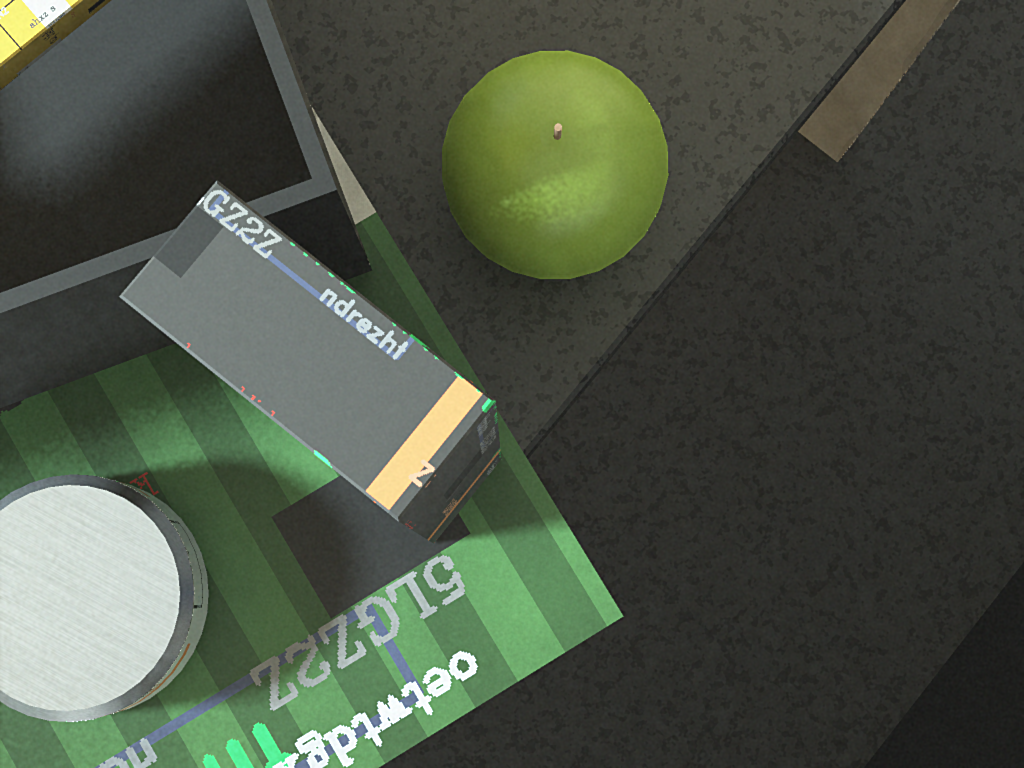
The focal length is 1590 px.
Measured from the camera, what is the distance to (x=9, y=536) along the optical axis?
54.8cm

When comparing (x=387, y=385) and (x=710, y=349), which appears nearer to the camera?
(x=387, y=385)

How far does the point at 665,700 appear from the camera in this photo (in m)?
1.250

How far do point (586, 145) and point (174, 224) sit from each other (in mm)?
167

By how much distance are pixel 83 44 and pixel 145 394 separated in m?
0.137

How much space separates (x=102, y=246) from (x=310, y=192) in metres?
0.150

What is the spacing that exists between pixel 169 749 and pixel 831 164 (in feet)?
2.909

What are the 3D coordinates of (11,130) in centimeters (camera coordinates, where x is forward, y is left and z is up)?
(60.0, 18.9, 9.6)

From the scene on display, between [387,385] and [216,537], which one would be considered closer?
[387,385]

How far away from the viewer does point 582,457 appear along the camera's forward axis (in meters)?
1.275

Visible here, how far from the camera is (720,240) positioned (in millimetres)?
1298

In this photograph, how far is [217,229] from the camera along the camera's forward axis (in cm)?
41.5

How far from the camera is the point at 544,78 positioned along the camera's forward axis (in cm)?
53.4

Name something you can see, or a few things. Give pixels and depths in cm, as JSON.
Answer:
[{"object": "can", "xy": [94, 597], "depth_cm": 54.5}]

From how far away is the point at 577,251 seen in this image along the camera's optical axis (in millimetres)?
541

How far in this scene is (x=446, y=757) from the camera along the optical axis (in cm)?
124.4

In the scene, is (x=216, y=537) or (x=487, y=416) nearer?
(x=487, y=416)

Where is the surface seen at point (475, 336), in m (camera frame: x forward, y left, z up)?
(0.593, 0.014, 0.018)
